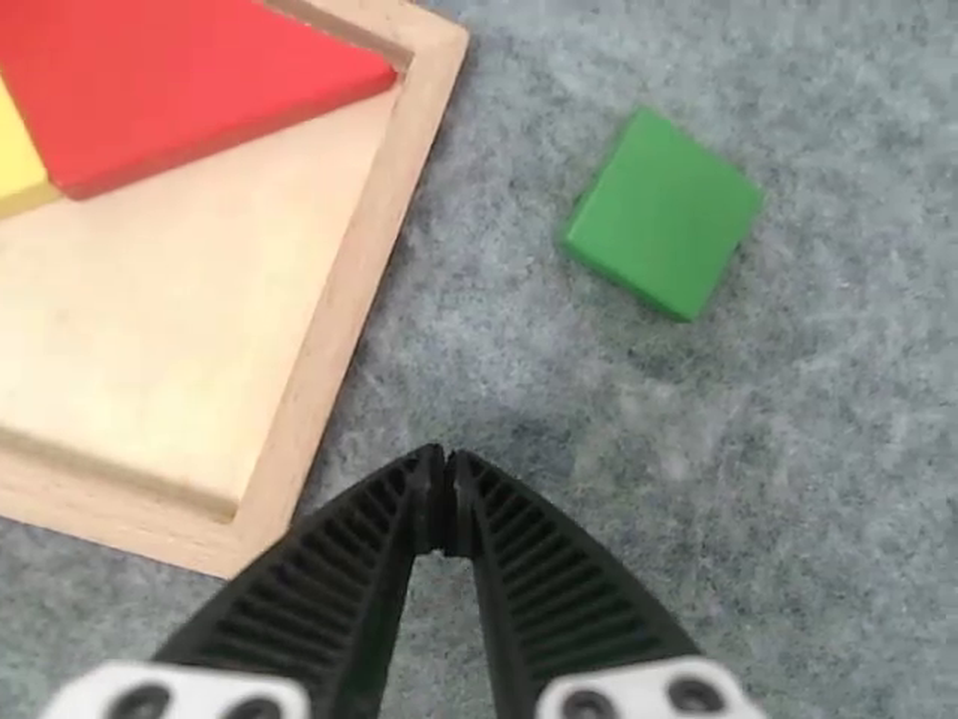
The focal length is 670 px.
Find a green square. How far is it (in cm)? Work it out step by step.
Pixel: (662, 214)
Endpoints: (621, 286), (704, 147)
Span in the image = sqrt((704 - 621)^2 + (286 - 147)^2) = 162 px
True span: about 3.8 cm
Depth = focal length * true span / span in the image = 670 * 3.8 / 162 = 15.7 cm
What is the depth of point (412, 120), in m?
0.14
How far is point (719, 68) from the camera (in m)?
0.17
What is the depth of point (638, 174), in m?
0.15
